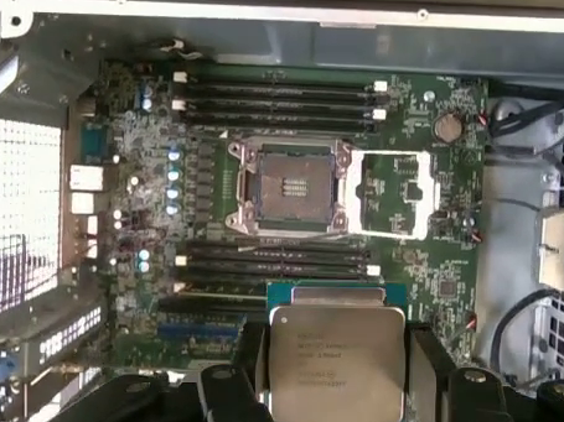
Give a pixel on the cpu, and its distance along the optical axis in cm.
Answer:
(337, 363), 15.6 cm

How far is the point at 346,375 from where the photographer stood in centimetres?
15.7

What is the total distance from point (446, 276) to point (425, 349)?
0.26 metres

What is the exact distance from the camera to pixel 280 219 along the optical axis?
1.239 feet

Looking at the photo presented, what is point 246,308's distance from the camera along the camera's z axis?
1.238 ft

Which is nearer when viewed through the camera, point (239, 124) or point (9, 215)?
point (9, 215)

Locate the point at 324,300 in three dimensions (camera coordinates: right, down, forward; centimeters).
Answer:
(1.4, 2.9, 15.9)

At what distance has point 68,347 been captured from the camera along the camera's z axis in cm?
33.3

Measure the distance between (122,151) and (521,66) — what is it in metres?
0.30

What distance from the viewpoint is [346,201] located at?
1.204 feet

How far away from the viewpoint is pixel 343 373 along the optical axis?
157 mm

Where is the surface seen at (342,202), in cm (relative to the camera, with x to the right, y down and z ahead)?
(4.6, -0.7, 36.9)

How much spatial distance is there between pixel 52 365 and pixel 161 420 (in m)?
0.25

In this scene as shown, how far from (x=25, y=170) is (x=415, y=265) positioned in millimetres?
280

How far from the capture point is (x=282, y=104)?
1.218 feet

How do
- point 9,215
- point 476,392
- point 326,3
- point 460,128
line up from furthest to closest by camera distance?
point 460,128
point 9,215
point 326,3
point 476,392

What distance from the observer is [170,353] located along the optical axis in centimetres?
39.0

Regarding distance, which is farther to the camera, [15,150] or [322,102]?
[322,102]
